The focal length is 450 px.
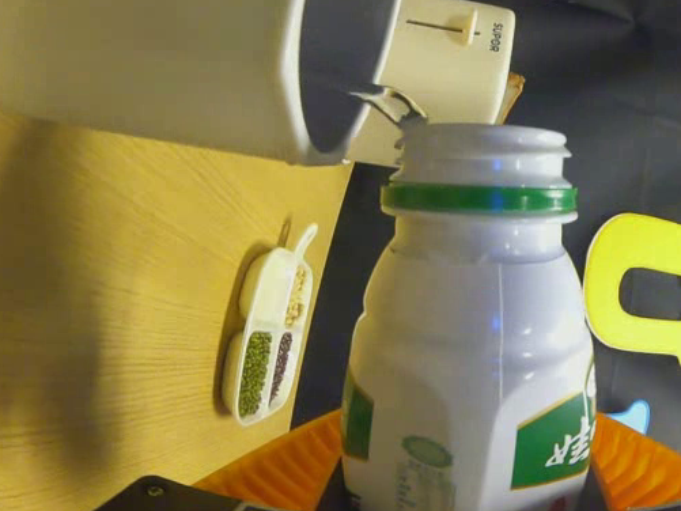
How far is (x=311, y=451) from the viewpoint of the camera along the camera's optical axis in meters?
0.12

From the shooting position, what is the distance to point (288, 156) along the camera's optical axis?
87 millimetres

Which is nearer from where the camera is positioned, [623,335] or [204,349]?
[204,349]

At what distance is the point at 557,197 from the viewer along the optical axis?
76 millimetres

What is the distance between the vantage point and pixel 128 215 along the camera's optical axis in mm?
186

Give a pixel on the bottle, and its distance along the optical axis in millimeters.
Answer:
(466, 363), 77 millimeters

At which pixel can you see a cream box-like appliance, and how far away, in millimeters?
(453, 64), 370 millimeters

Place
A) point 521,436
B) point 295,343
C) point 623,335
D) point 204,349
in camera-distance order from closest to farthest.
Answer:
point 521,436 → point 204,349 → point 295,343 → point 623,335

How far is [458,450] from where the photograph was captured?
77 millimetres

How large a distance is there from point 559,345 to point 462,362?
0.02 metres

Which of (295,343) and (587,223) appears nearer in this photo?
(295,343)

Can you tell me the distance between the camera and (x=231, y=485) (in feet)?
0.31

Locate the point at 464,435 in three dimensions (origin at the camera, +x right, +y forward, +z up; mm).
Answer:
(21, 77, -40)

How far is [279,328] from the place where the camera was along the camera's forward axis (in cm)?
36.9

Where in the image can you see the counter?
(38, 309)

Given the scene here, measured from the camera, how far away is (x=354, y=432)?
0.314 ft

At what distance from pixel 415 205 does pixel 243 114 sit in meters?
0.04

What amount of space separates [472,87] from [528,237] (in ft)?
1.14

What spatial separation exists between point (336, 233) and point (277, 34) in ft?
2.18

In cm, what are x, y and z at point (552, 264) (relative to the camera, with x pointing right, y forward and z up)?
(4.1, 8.0, -0.2)
